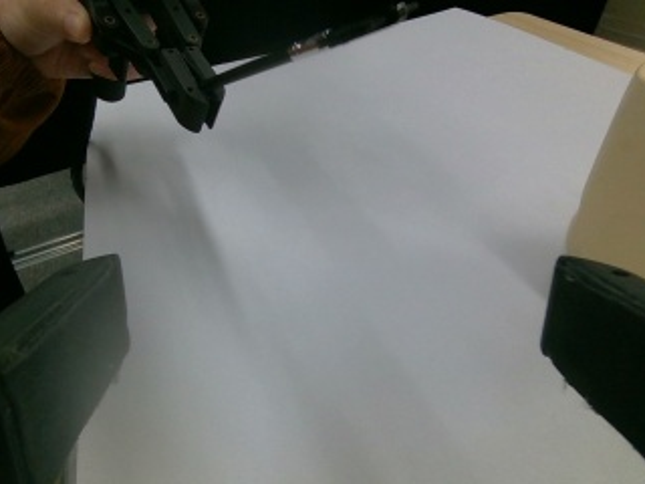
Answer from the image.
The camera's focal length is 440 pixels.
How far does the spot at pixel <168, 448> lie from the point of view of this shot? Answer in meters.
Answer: 0.194 meters.
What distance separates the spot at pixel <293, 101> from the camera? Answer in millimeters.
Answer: 440 millimeters.
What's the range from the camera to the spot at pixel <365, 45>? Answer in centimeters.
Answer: 53.4 centimeters.
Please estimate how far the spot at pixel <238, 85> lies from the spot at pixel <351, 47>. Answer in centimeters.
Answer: 15.2 centimeters.
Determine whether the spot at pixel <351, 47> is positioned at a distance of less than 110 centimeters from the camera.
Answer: Yes.
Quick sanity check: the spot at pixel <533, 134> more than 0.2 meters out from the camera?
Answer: Yes.
